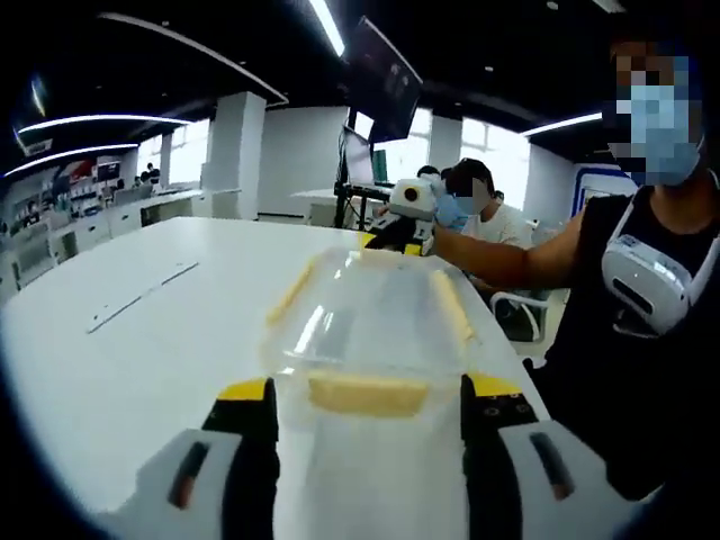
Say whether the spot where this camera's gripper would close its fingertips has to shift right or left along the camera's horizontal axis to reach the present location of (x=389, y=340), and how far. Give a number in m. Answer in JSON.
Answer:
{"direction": "right", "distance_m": 0.030}

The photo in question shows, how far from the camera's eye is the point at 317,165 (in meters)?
4.404

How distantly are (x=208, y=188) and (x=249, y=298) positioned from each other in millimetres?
4543

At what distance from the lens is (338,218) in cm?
104.2

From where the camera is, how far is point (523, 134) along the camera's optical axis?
3635 millimetres

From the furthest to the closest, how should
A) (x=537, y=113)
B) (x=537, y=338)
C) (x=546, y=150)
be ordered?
(x=546, y=150), (x=537, y=113), (x=537, y=338)

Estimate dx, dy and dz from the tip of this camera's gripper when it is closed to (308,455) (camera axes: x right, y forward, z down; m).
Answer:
(-0.039, 0.005, 0.084)

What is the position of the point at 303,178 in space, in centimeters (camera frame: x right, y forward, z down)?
(-128.9, 449.6, -185.6)

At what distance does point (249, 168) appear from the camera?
369.0 centimetres

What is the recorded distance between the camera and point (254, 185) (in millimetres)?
3999

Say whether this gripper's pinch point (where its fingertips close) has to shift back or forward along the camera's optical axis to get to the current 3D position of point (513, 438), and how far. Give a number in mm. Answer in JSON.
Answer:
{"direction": "back", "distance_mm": 77}

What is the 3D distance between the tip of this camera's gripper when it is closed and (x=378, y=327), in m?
0.165

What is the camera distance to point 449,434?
0.152 meters

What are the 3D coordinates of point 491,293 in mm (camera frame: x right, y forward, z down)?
(513, 877, 99)

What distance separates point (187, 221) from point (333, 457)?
3.518 feet

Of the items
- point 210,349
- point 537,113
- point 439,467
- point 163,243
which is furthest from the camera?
point 537,113

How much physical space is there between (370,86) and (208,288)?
34.98 inches

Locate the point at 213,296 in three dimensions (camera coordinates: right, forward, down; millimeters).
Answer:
(-236, 310, 42)

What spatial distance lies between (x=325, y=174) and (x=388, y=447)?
4.830 m

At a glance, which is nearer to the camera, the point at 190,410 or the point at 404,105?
the point at 190,410

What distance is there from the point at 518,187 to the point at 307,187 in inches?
178.64

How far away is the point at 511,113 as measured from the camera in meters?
3.013

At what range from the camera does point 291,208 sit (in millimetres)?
4711

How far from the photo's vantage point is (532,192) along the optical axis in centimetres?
413.8

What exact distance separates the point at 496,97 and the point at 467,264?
4269mm

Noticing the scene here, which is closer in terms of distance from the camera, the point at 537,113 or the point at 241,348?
the point at 241,348

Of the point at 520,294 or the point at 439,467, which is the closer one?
the point at 439,467
